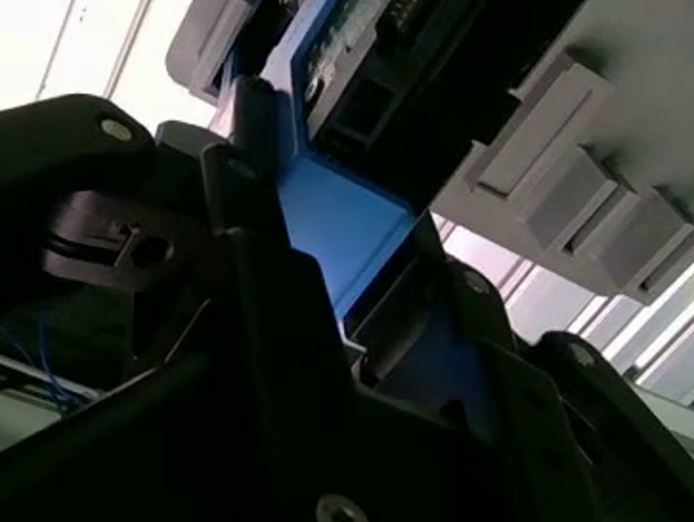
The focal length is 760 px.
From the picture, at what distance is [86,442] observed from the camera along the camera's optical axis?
0.069 m

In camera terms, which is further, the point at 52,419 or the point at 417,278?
the point at 52,419

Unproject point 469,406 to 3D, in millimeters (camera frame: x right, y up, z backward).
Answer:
(15, -18, -100)

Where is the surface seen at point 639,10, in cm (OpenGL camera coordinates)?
(9.6, 8.3, -25.6)

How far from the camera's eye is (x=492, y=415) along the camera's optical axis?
9.4cm

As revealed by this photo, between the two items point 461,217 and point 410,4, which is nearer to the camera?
point 410,4

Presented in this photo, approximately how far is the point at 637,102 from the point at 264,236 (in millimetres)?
216

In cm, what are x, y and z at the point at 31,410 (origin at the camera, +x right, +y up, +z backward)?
(-52.8, -25.2, -123.1)

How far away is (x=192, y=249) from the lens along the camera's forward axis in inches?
4.20

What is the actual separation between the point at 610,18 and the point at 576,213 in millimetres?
66

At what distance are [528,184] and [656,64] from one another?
0.058 meters

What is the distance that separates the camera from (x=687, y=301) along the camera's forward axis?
338 mm

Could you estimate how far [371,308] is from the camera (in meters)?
0.134

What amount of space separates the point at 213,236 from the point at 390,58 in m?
0.037

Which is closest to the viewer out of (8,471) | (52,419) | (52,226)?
(8,471)

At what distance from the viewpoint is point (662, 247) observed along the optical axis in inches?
11.20

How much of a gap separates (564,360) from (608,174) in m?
0.172

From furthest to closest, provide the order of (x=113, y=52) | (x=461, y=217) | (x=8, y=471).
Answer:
(x=461, y=217) > (x=113, y=52) > (x=8, y=471)

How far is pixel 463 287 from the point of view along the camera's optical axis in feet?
0.398

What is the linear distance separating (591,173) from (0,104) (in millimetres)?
213

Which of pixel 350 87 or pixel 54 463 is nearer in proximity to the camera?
pixel 54 463

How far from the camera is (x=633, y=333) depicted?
34.7 centimetres

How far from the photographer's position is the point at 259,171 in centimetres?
11.5
